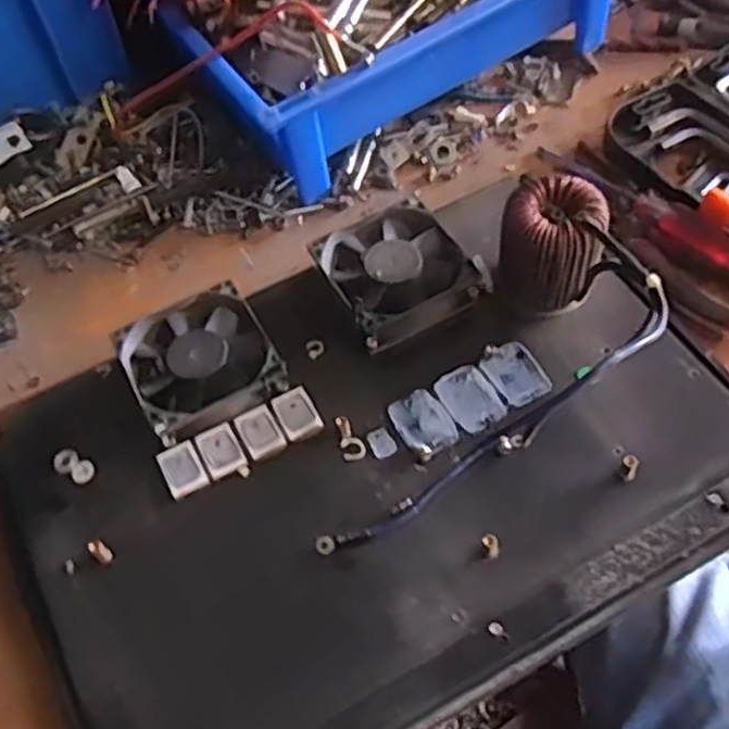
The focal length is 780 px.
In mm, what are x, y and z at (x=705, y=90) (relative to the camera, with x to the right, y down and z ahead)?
(251, -200, 583)

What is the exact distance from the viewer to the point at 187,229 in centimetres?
57.1

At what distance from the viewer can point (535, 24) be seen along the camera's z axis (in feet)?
1.96

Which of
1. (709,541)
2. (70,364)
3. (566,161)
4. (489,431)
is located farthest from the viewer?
(566,161)

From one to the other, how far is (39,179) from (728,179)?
485 mm

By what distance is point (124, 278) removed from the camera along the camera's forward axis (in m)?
0.55

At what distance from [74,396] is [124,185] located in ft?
0.61

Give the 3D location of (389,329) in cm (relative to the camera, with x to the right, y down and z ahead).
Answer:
(1.5, -2.0, 46.3)

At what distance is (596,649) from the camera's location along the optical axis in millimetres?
580

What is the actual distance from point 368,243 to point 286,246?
0.08m

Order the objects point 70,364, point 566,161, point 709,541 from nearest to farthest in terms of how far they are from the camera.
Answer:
point 709,541
point 70,364
point 566,161

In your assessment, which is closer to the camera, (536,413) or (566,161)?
(536,413)

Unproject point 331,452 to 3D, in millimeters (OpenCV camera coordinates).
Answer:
(-18, 50, 433)

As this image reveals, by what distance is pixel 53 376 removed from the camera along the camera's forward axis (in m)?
0.51

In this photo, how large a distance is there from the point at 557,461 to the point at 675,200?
21.2 centimetres

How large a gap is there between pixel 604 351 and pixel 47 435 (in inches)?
12.95

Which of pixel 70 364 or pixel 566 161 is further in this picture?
pixel 566 161

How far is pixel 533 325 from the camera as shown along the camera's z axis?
474 mm

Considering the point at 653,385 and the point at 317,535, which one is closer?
the point at 317,535

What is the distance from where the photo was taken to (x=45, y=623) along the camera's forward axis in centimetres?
39.3

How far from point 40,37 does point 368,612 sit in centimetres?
47.9

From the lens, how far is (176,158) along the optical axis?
1.937ft

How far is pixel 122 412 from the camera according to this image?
456mm
